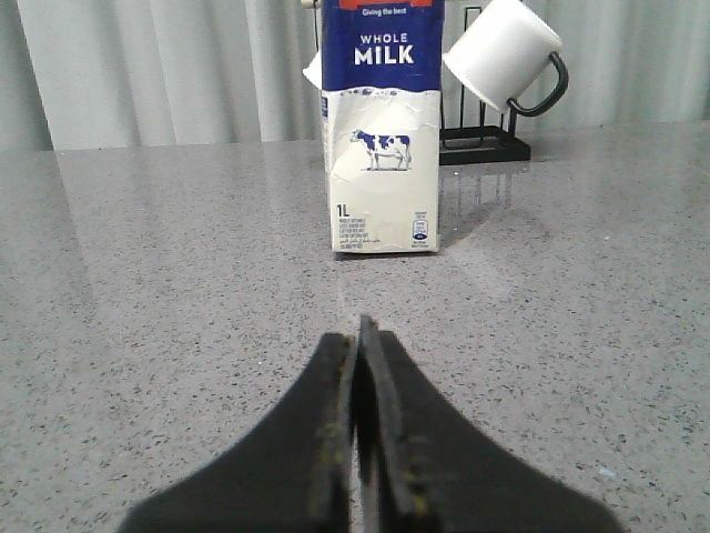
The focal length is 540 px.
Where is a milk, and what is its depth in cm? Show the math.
Location: (383, 133)
Edges: (323, 126), (438, 126)
Size in pixels = 438 − 323 = 115 px
Physical size ≈ 7.3 cm
Distance = focal length × physical size ÷ size in pixels = 540 × 7.3 ÷ 115 = 34.3 cm
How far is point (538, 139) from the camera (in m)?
0.710
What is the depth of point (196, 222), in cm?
47.4
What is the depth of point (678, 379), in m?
0.244
